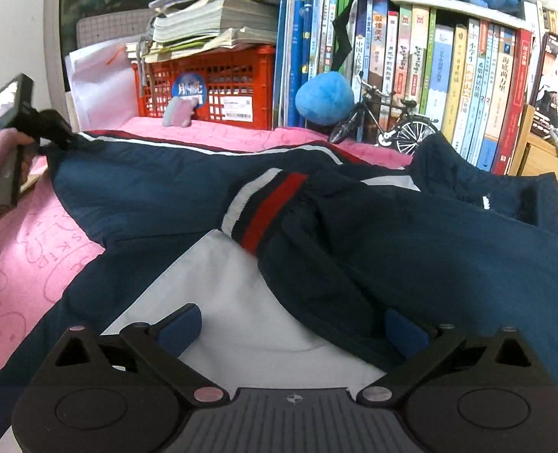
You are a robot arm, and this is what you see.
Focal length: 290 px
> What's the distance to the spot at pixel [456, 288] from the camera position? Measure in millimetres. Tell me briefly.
From the lens, the spot at pixel [456, 288] is about 129 mm away.
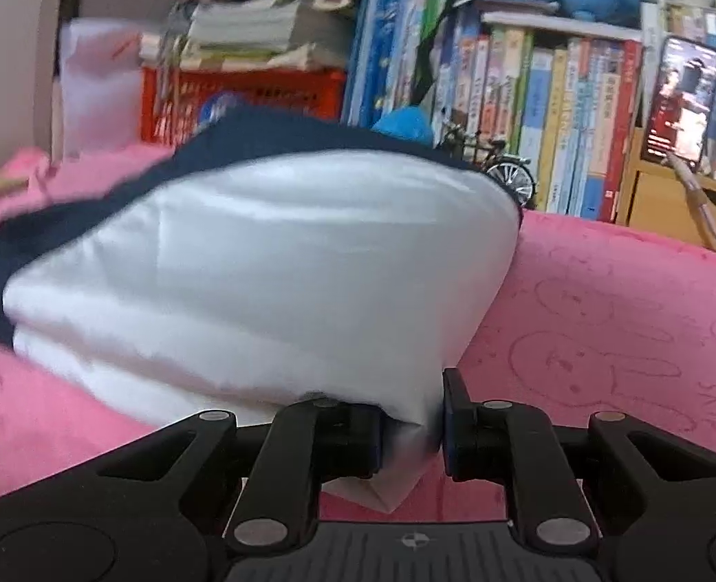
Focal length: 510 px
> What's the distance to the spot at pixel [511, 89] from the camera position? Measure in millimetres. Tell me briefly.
From the lens, the spot at pixel [511, 89] is about 577 mm away.
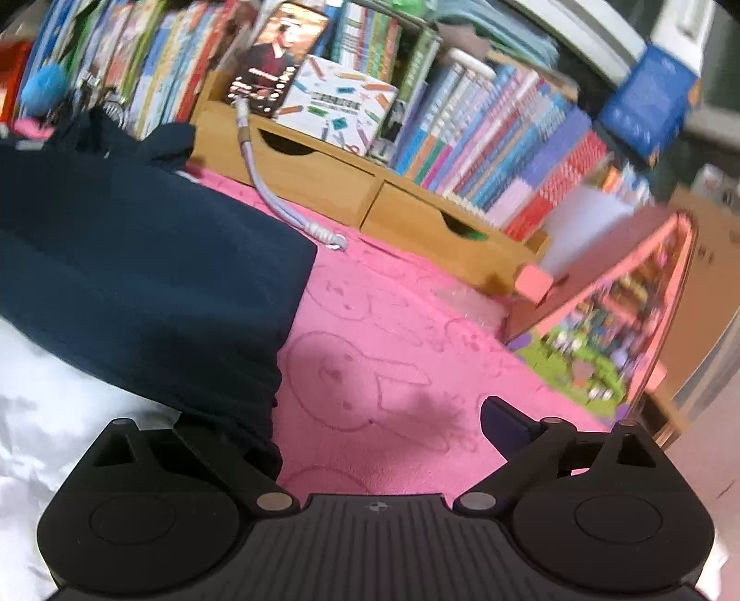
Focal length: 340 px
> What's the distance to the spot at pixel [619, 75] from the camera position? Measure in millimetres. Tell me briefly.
From the lens, the spot at pixel [619, 75] is about 426 mm away.
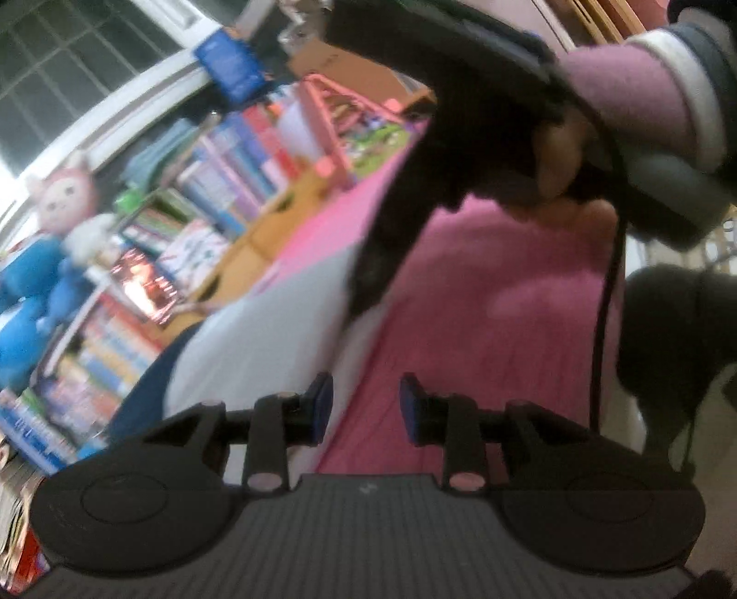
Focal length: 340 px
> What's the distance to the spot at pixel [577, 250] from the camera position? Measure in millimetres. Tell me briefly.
From the lens, the spot at pixel [577, 250] is about 155 mm away.
